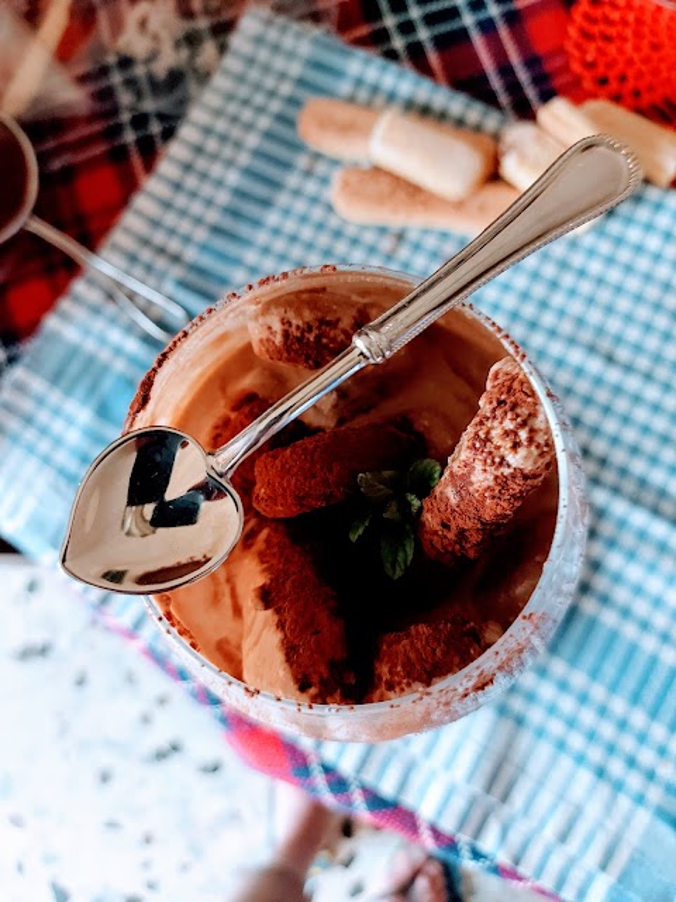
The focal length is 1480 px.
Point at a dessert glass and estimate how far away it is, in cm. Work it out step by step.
Pixel: (444, 689)
Endpoints: (216, 305), (490, 698)
Apparent size = sqrt((490 - 216)**2 + (698 - 305)**2) = 479 px
Real size ~ 10.0 cm
Distance from the camera = focal length * real size / apparent size = 1480 * 10.0 / 479 = 30.9 cm
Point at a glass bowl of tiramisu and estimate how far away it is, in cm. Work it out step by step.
Pixel: (372, 512)
Endpoints: (313, 271), (423, 727)
Apparent size = sqrt((423 - 313)**2 + (727 - 271)**2) = 469 px
Real size ~ 9.9 cm
Distance from the camera = focal length * real size / apparent size = 1480 * 9.9 / 469 = 31.2 cm
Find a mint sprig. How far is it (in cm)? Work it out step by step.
Pixel: (393, 510)
Endpoints: (386, 574), (416, 461)
Apparent size = sqrt((416 - 386)**2 + (574 - 461)**2) = 117 px
Real size ~ 2.5 cm
Distance from the camera = focal length * real size / apparent size = 1480 * 2.5 / 117 = 31.6 cm
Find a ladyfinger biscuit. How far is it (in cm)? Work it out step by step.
Pixel: (489, 470)
Endpoints: (444, 563), (528, 382)
Apparent size = sqrt((528 - 444)**2 + (563 - 382)**2) = 200 px
Real size ~ 3.8 cm
Distance from the camera = focal length * real size / apparent size = 1480 * 3.8 / 200 = 28.1 cm
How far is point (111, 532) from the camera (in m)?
0.31
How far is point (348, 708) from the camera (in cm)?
29.1
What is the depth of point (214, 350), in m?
0.33
